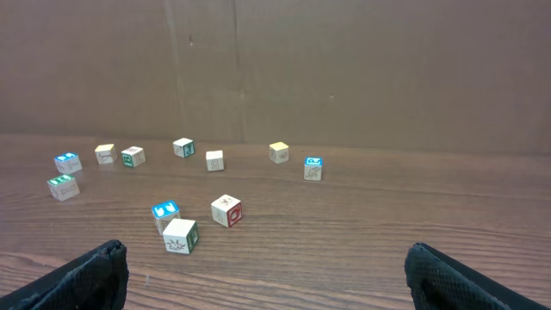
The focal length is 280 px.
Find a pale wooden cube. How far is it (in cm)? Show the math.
Position in the image: (181, 233)
Edge pixels: (163, 236), (198, 236)
Span in the image = 198 - 163 = 35 px
Real span ~ 4.3 cm
Depth = focal length * real span / span in the image = 280 * 4.3 / 35 = 34.4 cm
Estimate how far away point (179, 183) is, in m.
0.49
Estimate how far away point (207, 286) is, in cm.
30.1
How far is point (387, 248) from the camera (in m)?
0.34
